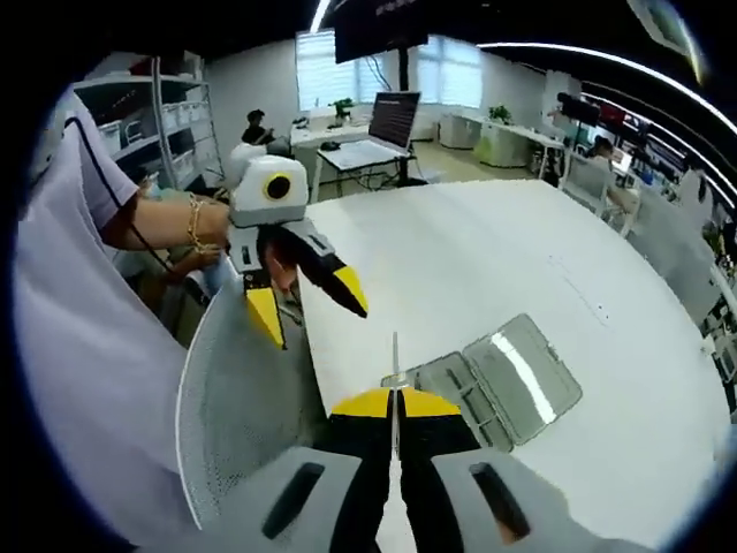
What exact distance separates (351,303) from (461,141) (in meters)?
4.878

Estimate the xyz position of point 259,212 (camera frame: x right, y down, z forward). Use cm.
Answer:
(-11.9, -6.4, 19.9)

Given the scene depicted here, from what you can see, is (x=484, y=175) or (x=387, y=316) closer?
(x=387, y=316)

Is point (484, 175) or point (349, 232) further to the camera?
point (484, 175)

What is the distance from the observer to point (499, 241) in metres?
0.584

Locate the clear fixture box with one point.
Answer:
(498, 384)

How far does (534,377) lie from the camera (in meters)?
0.267

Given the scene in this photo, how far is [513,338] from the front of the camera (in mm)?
310

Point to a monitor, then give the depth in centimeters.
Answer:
(395, 115), 76.7 centimeters

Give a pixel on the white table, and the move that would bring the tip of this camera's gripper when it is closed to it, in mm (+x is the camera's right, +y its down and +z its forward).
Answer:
(484, 265), offset (206, -90, 385)

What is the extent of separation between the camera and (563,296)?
1.453 ft

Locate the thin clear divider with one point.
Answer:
[395, 360]

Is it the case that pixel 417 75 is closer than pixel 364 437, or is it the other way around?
pixel 364 437

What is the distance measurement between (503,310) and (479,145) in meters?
4.006

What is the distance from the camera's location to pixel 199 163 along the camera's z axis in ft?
8.257

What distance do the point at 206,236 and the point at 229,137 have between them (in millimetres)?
4439

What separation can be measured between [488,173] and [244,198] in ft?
12.225

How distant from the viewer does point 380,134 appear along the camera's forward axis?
0.874 meters

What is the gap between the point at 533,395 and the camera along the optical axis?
9.92 inches

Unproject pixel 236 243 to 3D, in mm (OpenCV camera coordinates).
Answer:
(-134, -33, 185)

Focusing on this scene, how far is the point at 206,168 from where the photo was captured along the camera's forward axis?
2.721m
